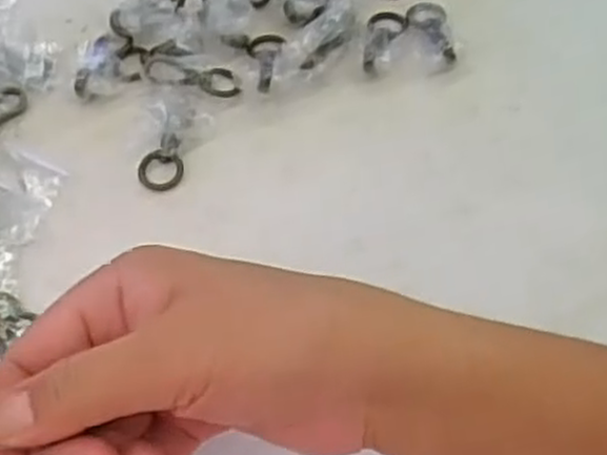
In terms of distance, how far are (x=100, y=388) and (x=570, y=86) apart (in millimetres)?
311

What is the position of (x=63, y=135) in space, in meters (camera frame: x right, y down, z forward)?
(-0.126, -0.049, 0.438)

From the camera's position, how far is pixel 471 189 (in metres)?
0.42

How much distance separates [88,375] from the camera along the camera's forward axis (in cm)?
25.7

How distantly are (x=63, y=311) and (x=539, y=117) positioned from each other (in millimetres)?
274

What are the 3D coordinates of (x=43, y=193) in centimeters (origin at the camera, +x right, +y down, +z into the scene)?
(-13.0, -1.7, 41.7)

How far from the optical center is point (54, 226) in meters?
0.41

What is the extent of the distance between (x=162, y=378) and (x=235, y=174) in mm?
187

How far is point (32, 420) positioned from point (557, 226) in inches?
10.28

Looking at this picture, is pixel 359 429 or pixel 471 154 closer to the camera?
pixel 359 429

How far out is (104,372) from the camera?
0.839 ft

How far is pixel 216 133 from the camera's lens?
0.43 m

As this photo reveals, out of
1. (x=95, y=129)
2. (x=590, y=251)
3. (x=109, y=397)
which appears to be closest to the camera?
(x=109, y=397)

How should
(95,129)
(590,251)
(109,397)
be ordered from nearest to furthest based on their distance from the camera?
(109,397)
(590,251)
(95,129)

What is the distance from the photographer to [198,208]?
16.23 inches

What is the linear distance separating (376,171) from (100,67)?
0.16 meters

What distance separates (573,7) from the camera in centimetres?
48.0

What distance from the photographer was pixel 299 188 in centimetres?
41.8

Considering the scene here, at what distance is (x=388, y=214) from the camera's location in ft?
1.34

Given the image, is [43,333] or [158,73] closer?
[43,333]

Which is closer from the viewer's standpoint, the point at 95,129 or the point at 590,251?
the point at 590,251

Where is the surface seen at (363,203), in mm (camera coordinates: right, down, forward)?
(30, -12, 413)

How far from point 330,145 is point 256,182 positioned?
4.4cm
